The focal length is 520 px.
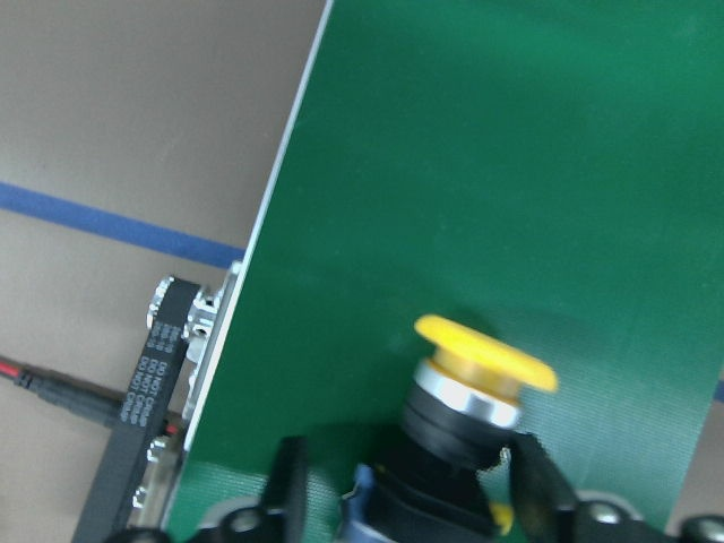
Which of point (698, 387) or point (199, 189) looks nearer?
point (698, 387)

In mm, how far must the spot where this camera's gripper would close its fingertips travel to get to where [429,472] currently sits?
23

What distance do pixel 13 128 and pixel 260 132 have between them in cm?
9.6

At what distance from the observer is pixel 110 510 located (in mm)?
158

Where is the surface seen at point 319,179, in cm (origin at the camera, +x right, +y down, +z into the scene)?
(-1.3, -2.6, 14.7)

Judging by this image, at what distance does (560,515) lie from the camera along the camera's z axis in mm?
114

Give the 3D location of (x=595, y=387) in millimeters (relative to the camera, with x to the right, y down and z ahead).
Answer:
(69, 34, 158)

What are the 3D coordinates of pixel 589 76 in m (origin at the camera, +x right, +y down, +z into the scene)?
(0.066, -0.058, 0.153)

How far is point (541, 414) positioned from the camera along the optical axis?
6.18 inches

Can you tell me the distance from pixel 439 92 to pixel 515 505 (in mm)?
118

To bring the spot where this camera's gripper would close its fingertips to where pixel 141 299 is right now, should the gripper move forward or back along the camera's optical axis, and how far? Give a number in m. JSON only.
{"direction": "forward", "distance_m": 0.054}

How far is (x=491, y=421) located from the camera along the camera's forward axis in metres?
0.14

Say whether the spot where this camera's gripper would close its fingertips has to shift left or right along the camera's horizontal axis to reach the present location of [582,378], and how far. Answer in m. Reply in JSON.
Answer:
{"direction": "right", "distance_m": 0.053}

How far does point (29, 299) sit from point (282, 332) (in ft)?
0.42

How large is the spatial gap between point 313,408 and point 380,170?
0.07 m

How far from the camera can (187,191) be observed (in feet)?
0.70

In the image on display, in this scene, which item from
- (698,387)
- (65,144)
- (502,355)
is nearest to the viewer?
(502,355)

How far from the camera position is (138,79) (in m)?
0.21

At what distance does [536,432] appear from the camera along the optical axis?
0.516ft

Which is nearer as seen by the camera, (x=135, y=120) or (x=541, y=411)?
(x=541, y=411)

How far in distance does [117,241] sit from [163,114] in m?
0.05

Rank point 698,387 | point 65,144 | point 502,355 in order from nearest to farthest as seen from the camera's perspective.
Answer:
point 502,355 → point 698,387 → point 65,144

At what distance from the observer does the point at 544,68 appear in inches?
5.97

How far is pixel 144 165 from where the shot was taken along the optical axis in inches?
8.33

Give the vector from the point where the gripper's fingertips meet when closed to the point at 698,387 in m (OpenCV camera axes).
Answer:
(0.090, -0.022, 0.000)

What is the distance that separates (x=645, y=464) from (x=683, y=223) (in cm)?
7.4

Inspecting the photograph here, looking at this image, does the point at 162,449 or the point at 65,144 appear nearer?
the point at 162,449
